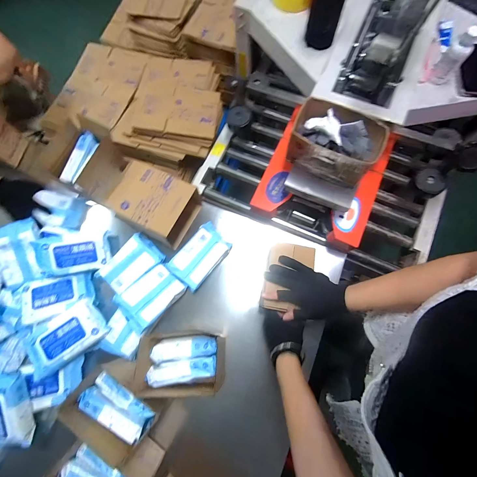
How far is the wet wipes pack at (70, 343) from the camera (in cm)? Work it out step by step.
Edge pixels: (28, 359), (102, 315)
Physical size ≈ 20.2 cm
Size in pixels = √((102 - 28)² + (359 - 315)²) = 86 px
Focal length ≈ 240 px
Depth = focal length × physical size / size in pixels = 240 × 20.2 / 86 = 56.4 cm
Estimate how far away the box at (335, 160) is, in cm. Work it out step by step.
Edge pixels: (294, 124), (379, 158)
Physical size ≈ 21.2 cm
Size in pixels = √((379 - 294)² + (158 - 124)²) = 92 px
Depth = focal length × physical size / size in pixels = 240 × 21.2 / 92 = 55.3 cm
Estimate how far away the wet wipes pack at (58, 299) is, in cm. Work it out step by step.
Edge pixels: (20, 305), (94, 290)
Physical size ≈ 19.1 cm
Size in pixels = √((94 - 20)² + (305 - 290)²) = 76 px
Depth = focal length × physical size / size in pixels = 240 × 19.1 / 76 = 60.3 cm
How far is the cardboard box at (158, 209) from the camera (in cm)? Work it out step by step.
Edge pixels: (119, 180), (192, 221)
Physical size ≈ 22.9 cm
Size in pixels = √((192 - 119)² + (221 - 180)²) = 84 px
Depth = focal length × physical size / size in pixels = 240 × 22.9 / 84 = 65.4 cm
